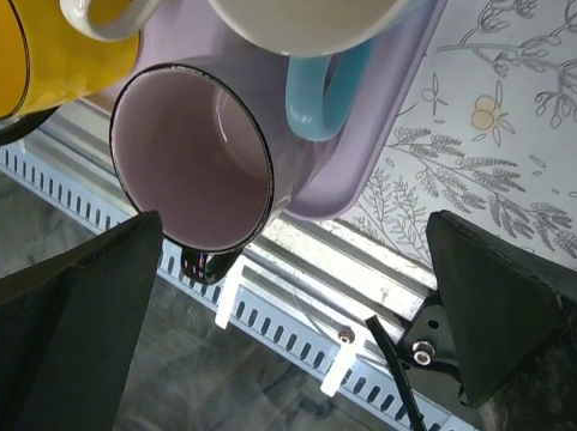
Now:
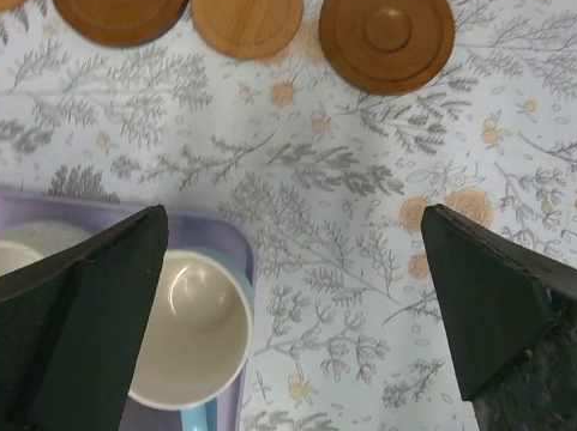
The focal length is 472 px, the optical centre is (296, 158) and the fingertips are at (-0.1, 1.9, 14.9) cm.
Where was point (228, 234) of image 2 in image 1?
out of view
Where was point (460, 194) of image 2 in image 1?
out of view
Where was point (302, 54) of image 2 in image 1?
out of view
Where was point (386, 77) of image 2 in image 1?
out of view
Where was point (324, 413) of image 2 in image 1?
[513, 163]
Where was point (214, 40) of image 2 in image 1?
out of view
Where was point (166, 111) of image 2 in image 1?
out of view
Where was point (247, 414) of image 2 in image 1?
[403, 126]
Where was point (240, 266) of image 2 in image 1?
out of view
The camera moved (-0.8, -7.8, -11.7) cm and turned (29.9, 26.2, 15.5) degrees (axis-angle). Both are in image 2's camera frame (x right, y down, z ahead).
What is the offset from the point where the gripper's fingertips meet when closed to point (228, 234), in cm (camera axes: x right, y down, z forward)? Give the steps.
In image 1: out of view, so can't triangulate
Depth: about 35.3 cm
Right of the camera = (x - centre x) * depth / focal length = (228 - 296) * 35.3 / 472 = -5.1 cm
Down from the camera = (y - centre y) * depth / focal length = (234 - 158) * 35.3 / 472 = 5.7 cm
Offset = (right, down, depth) - fingertips = (-5.1, 5.7, 35.3) - (-0.1, 1.9, 14.9) = (-5.0, 3.8, 20.4) cm
If I closed now, would that point be between the fingertips? no
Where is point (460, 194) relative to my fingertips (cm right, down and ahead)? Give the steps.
In image 1: out of view, so can't triangulate
Depth: about 37.1 cm
Right of the camera = (x - centre x) * depth / focal length = (460 - 296) * 37.1 / 472 = 12.9 cm
Down from the camera = (y - centre y) * depth / focal length = (194 - 158) * 37.1 / 472 = 2.8 cm
Offset = (right, down, depth) - fingertips = (12.9, 2.8, 37.1) - (-0.1, 1.9, 14.9) = (13.0, 0.9, 22.2) cm
If I closed now, would that point be between the fingertips? no
